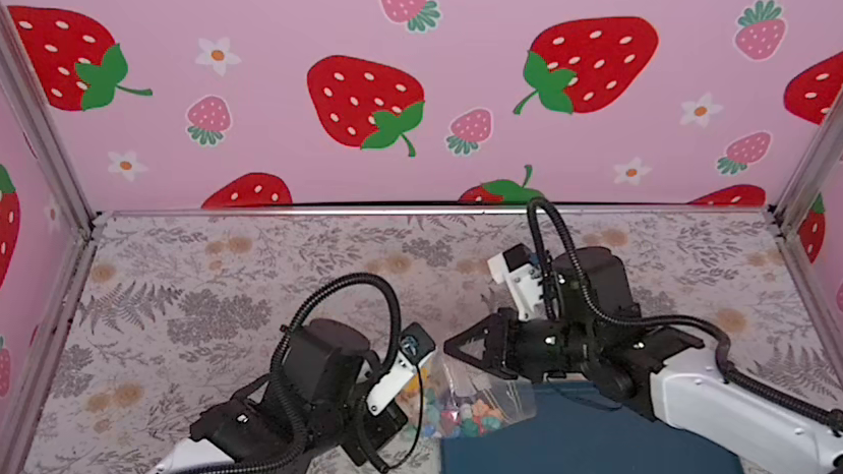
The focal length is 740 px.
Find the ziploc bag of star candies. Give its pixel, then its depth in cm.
(444, 402), 93.4 cm
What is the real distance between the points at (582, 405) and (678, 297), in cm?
45.3
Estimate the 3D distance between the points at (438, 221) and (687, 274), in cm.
40.5
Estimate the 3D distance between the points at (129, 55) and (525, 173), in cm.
64.0
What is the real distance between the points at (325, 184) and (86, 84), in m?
0.394
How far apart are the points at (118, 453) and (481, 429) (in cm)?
47.4
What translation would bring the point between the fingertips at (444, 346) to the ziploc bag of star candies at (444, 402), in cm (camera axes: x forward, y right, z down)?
7.9, 0.5, 7.7
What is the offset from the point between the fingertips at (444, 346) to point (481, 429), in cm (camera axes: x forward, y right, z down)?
4.7, 4.7, 10.5
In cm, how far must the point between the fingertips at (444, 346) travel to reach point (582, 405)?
17.1
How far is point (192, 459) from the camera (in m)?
0.550
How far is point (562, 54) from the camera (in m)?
1.065
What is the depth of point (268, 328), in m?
1.107
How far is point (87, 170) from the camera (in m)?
1.192
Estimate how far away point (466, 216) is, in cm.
124.5
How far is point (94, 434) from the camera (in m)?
0.989
